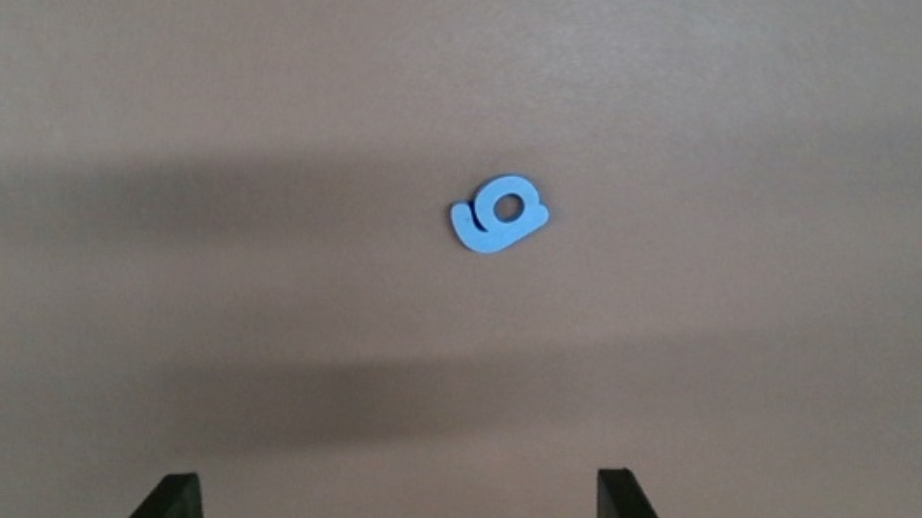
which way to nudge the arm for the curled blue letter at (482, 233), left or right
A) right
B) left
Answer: A)
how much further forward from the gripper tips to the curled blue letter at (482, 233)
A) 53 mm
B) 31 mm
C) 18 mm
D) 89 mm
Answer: D)
